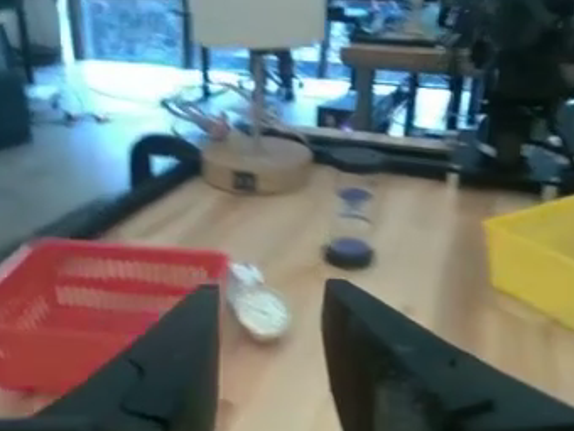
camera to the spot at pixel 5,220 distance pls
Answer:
252.8 cm
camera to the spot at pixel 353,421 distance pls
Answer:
9.0 cm
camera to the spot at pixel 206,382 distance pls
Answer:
8.1 cm
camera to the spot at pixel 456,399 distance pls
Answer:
6.4 cm
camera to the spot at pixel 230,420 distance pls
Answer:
32.3 cm
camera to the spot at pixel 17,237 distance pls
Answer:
238.2 cm
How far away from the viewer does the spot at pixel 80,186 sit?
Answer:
295.3 cm
